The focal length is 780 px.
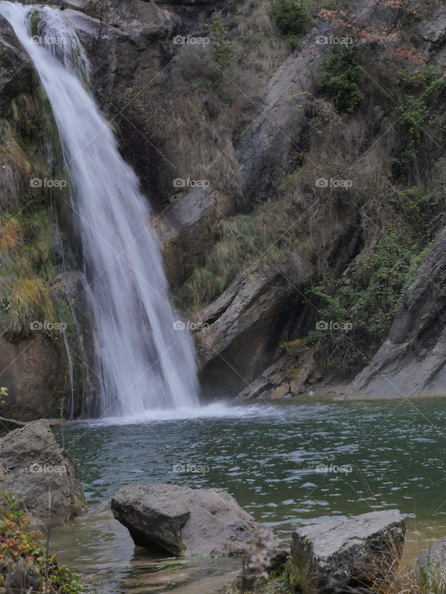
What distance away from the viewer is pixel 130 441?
12.7m

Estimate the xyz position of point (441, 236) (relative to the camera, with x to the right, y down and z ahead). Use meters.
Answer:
(5.11, -1.42, 18.65)

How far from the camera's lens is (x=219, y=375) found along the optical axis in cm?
1847

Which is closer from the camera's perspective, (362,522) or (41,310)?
(362,522)

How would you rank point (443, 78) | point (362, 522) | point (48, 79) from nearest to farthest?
point (362, 522)
point (48, 79)
point (443, 78)

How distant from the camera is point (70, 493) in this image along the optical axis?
26.9 ft

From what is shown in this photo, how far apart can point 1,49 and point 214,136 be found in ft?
22.8

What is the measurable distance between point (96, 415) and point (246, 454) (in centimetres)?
559

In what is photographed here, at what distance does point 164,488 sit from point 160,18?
59.4 feet

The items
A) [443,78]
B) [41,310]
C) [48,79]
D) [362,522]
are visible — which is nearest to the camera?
[362,522]

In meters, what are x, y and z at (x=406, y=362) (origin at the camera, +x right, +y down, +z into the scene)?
(4.05, 1.45, 17.64)

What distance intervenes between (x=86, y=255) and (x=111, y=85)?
5872mm

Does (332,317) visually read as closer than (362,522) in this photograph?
No

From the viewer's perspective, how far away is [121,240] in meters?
17.9

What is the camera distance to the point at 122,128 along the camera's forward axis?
20.1 m

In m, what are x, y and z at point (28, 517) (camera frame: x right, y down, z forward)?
(-1.29, 1.47, 5.16)

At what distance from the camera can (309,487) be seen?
905 cm

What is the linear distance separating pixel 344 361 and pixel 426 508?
11.2 metres

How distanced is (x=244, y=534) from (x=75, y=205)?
461 inches

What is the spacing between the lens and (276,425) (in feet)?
45.3

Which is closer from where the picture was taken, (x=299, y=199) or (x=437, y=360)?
(x=437, y=360)

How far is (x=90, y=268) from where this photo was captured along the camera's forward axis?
676 inches

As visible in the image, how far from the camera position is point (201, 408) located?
687 inches
